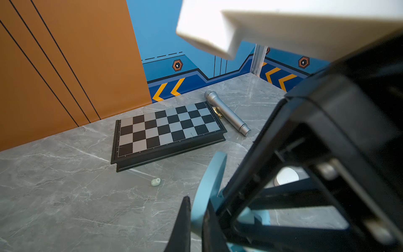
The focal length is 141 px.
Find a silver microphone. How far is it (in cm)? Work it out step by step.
Location: (227, 113)
Edges: (206, 90), (248, 135)
Size in pixels = √((248 − 206)² + (135 − 90)²) = 62 px
True size ≈ 22.8 cm
Depth = focal length × true size / size in pixels = 141 × 22.8 / 62 = 51.9 cm
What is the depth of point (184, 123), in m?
0.44
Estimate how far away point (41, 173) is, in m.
0.37
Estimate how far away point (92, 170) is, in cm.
37.6
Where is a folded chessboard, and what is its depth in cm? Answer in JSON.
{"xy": [168, 128], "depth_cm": 42.7}
